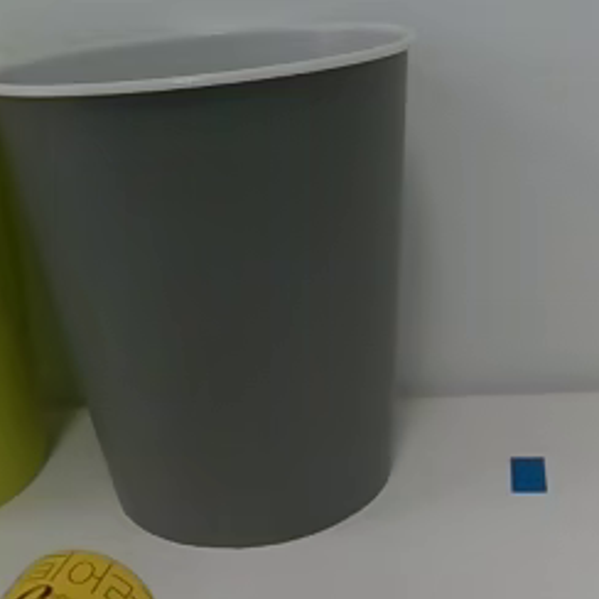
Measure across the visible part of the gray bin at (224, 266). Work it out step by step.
Physical size ≈ 28.1 cm
Edge pixels: (189, 39), (235, 545)
Apparent size = √((235 - 189)² + (545 - 39)²) = 508 px
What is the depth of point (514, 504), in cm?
50.9
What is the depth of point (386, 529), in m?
0.496
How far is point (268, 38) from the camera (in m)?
0.531
